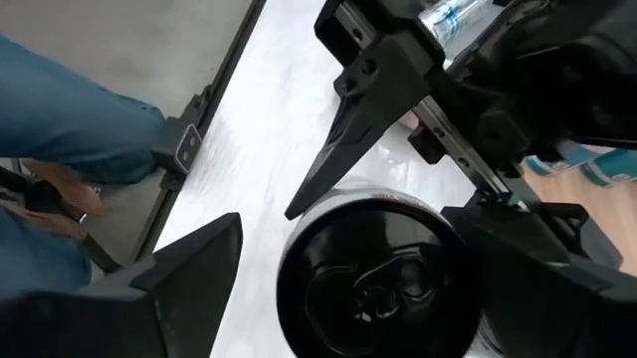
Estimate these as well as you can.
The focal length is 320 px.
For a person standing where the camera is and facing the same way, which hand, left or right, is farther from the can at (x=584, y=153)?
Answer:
left
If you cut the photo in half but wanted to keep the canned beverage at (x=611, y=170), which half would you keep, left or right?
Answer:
right
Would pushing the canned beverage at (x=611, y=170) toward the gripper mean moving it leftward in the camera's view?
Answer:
yes
